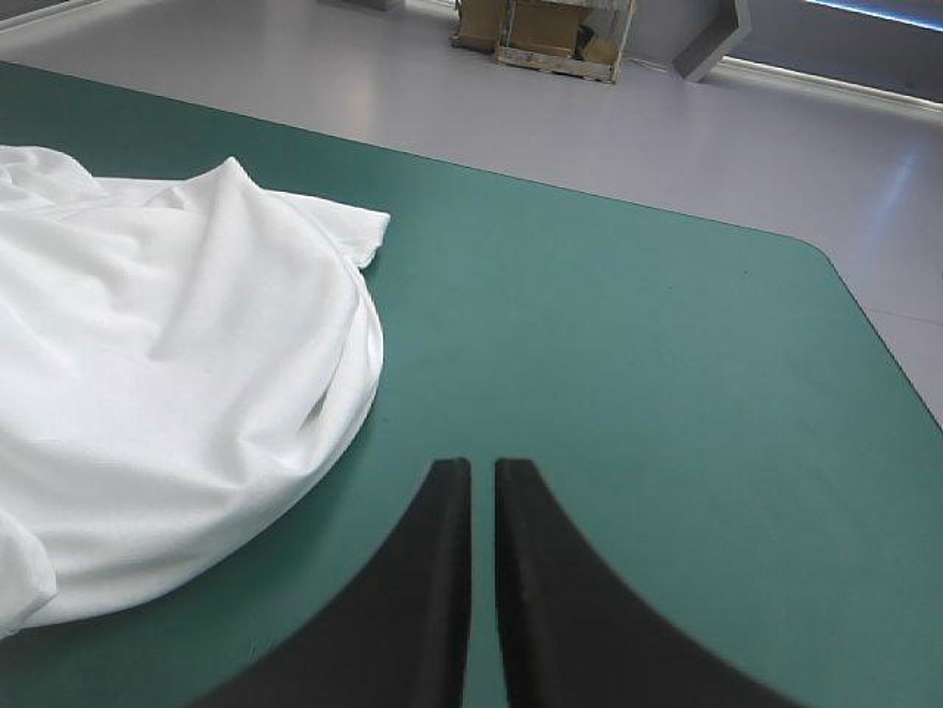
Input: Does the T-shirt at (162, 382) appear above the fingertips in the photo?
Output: yes
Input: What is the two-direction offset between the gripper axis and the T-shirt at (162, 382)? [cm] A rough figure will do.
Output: 15cm to the left; 8cm down
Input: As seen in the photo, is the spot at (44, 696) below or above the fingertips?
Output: below
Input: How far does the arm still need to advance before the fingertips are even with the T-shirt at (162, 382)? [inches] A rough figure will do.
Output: 9in
